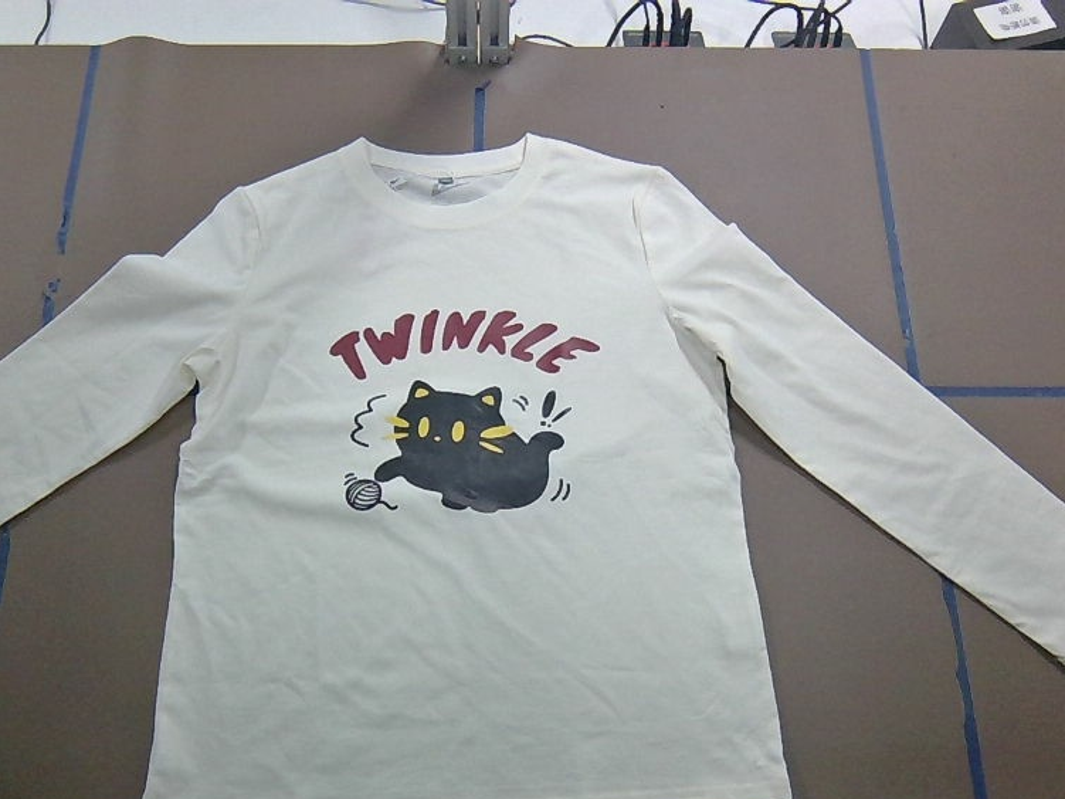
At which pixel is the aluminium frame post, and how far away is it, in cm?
(478, 33), 99.3 cm
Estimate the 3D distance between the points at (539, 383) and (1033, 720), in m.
0.50
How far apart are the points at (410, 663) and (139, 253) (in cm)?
46.8
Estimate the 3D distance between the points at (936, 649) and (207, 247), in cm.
74.7
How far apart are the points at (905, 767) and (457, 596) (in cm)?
38.4
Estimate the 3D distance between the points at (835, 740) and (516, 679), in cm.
26.0
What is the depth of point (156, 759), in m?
0.78
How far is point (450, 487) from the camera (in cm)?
86.0
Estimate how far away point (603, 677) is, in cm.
81.0
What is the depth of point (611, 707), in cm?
79.7
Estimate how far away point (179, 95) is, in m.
1.02
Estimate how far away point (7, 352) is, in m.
0.90
